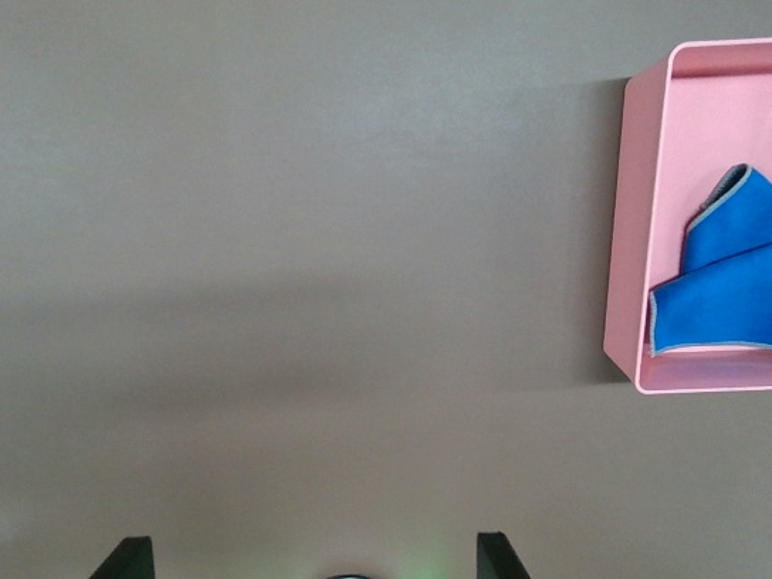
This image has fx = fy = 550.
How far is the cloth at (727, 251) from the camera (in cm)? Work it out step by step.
True span ≈ 18.7 cm
Edges: (727, 173), (727, 344)
Span in the image = 344 − 173 = 171 px
Depth = focal length × true span ÷ span in the image = 550 × 18.7 ÷ 171 = 60.1 cm
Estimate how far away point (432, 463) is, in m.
0.690
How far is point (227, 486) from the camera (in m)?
0.707
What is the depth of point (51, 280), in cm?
63.4
